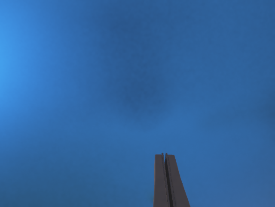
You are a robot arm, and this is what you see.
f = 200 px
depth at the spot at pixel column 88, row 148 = 104 millimetres.
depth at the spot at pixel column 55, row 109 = 92 millimetres.
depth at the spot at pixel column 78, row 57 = 82 millimetres.
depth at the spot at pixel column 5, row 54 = 79 millimetres.
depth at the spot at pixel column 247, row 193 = 135 millimetres.
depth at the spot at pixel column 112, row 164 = 111 millimetres.
